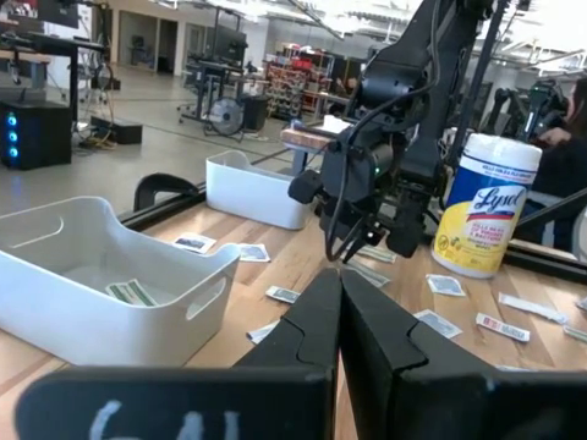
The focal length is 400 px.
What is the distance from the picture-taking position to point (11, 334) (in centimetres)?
33.5

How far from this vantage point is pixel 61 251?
41.0 centimetres

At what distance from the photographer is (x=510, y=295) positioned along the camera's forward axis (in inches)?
22.74

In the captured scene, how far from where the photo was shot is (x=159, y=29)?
16.206ft

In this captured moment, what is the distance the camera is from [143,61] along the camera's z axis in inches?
201.50

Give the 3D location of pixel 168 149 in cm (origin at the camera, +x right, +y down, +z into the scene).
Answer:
(-131.9, -74.1, 424.0)

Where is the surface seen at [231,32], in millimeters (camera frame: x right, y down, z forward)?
(-688, -2104, 4483)

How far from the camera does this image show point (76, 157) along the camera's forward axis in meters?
3.571

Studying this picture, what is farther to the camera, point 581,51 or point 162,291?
point 581,51

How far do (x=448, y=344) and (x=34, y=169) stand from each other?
3685 millimetres

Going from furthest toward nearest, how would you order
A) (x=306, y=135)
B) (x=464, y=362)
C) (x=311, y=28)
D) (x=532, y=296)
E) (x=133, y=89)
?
(x=133, y=89) → (x=311, y=28) → (x=306, y=135) → (x=532, y=296) → (x=464, y=362)

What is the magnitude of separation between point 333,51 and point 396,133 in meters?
4.372

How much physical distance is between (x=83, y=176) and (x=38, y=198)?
52.6 cm

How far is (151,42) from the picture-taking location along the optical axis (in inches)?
197.04

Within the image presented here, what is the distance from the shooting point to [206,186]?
0.722 meters

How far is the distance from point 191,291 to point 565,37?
4.837 meters

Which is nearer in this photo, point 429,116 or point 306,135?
point 429,116

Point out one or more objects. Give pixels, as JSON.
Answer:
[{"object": "person", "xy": [585, 135]}]
